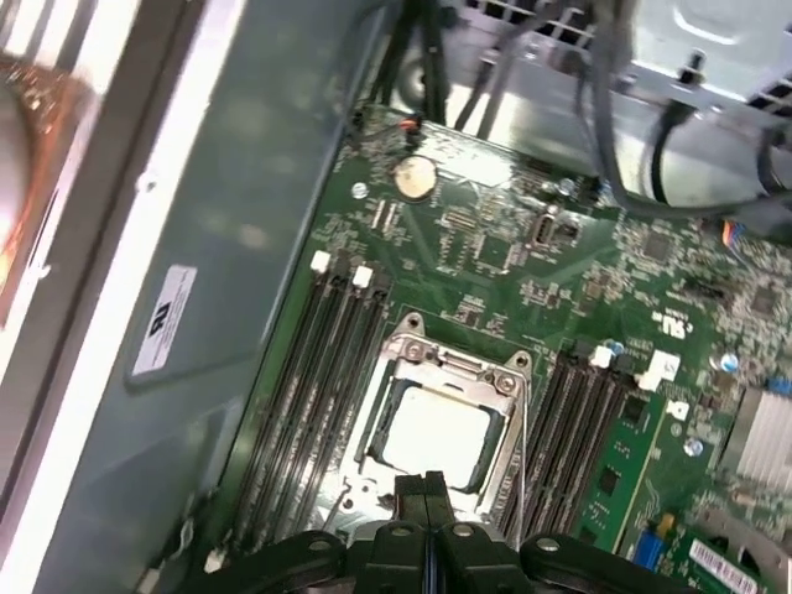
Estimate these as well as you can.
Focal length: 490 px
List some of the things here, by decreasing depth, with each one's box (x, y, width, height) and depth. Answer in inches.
1. black cable: [369, 0, 49, 105]; 10.1 in
2. black cable: [756, 125, 31, 68]; 9.9 in
3. black cable: [460, 0, 115, 140]; 9.9 in
4. black cable: [412, 0, 37, 125]; 9.9 in
5. black cable: [573, 54, 33, 124]; 9.7 in
6. black cable: [650, 100, 45, 104]; 9.7 in
7. black RAM slot: [245, 276, 104, 275]; 9.4 in
8. green motherboard: [204, 110, 588, 483]; 9.3 in
9. black RAM slot: [293, 290, 94, 241]; 9.3 in
10. black RAM slot: [260, 287, 105, 255]; 9.3 in
11. black RAM slot: [558, 376, 74, 156]; 9.1 in
12. metal CPU socket: [342, 313, 189, 204]; 9.1 in
13. silver heatsink: [723, 389, 69, 105]; 8.9 in
14. black cable: [592, 0, 200, 219]; 6.7 in

